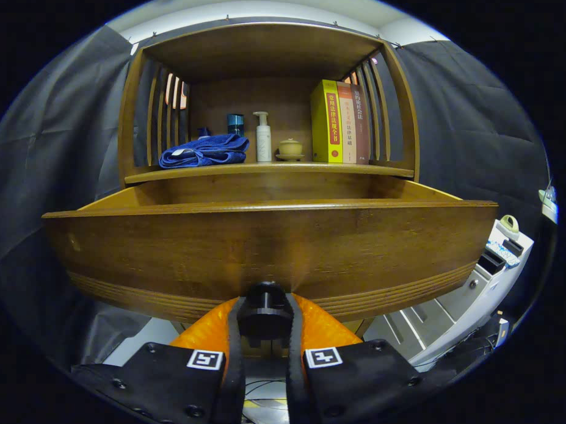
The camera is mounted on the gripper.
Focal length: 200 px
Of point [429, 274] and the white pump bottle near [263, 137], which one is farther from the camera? the white pump bottle near [263, 137]
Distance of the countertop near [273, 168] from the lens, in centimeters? 31.0 cm
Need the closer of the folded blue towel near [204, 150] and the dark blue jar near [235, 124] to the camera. the folded blue towel
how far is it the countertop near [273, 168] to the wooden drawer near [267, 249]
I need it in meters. 0.203 m
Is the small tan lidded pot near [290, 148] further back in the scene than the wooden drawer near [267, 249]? yes
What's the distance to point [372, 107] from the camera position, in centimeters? 44.6 cm
